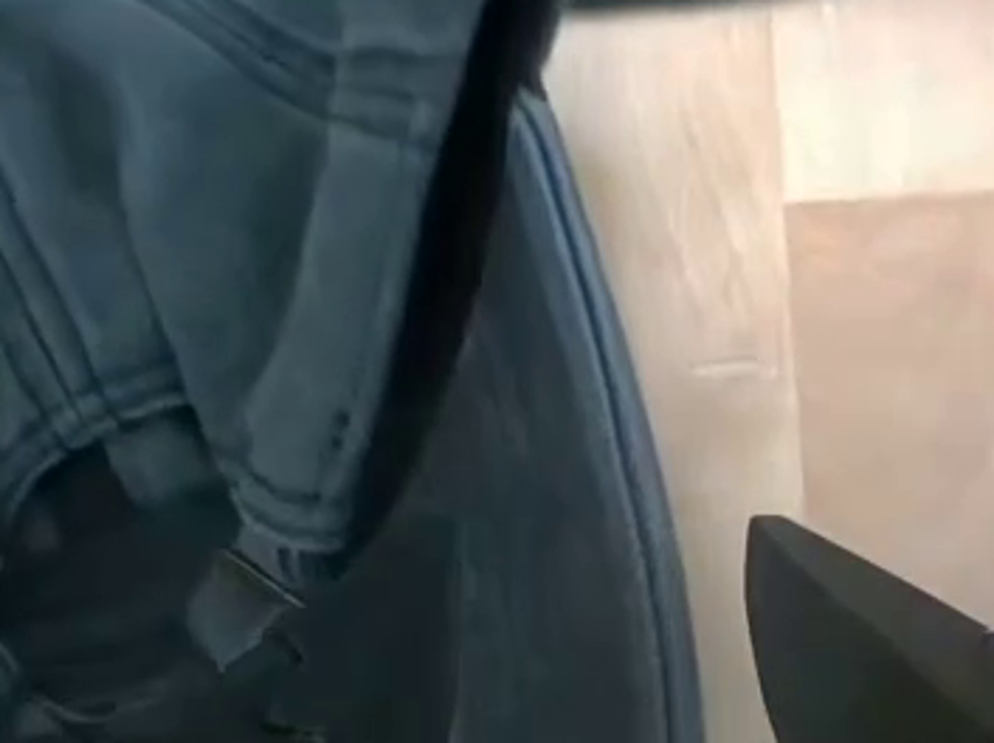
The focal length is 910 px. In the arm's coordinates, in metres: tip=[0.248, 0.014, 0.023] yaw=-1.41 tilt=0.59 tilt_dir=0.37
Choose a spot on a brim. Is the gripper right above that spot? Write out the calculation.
Brim: at (575, 595)
Where the gripper would land: (614, 555)
Gap right in the image ≈ -0.005 m
Gap up in the image ≈ -0.005 m
Image right, in the arm's axes = (cos(yaw), sin(yaw)) = (cos(-1.41), sin(-1.41)) = (0.160, -0.987)
Image up, in the arm's axes = (-sin(yaw), cos(yaw)) = (0.987, 0.160)
Move = gap right × image right + gap up × image up = -0.005 × (0.160, -0.987) + (-0.005) × (0.987, 0.160) = (-0.006, 0.004) m
New position = tip + move = (0.248, 0.014) + (-0.006, 0.004) = (0.242, 0.018) m
Distance to move = √((-0.006)² + 0.004²) = 0.007 m
Lined up (within 0.02 m)? 0.007 < 0.02, so yes
